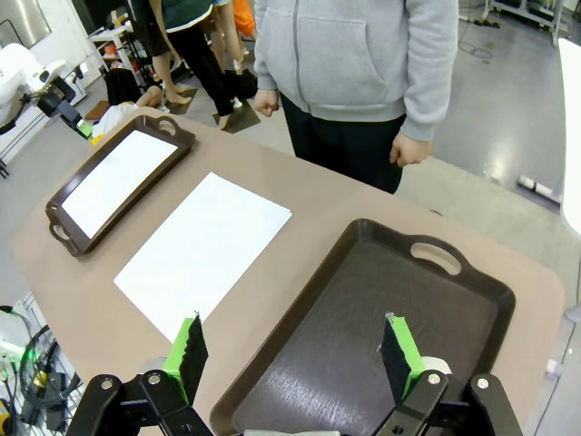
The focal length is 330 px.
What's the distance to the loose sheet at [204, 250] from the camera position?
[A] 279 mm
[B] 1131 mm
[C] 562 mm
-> [C] 562 mm
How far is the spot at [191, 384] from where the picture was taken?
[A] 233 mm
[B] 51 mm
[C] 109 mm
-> [C] 109 mm
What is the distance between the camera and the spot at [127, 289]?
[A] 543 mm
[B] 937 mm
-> [A] 543 mm
